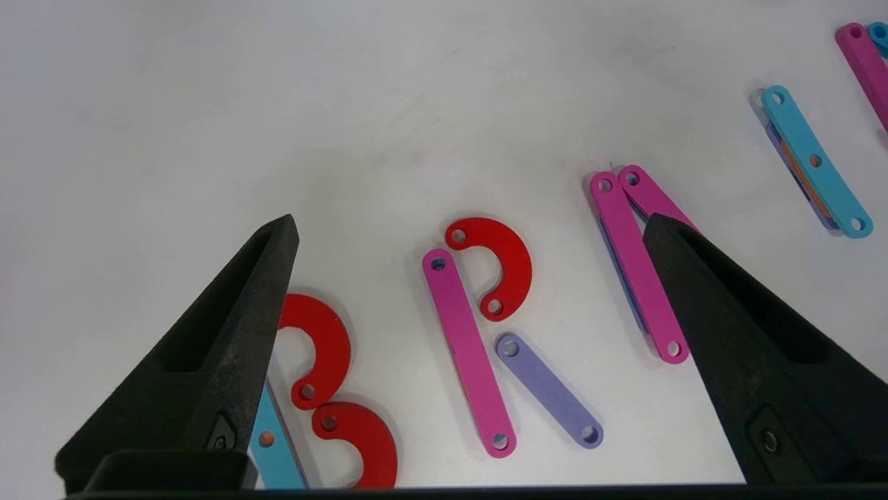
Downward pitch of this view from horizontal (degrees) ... 80 deg
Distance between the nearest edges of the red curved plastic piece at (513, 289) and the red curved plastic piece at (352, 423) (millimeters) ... 88 millimeters
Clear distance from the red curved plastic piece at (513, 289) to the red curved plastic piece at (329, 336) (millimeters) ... 81 millimeters
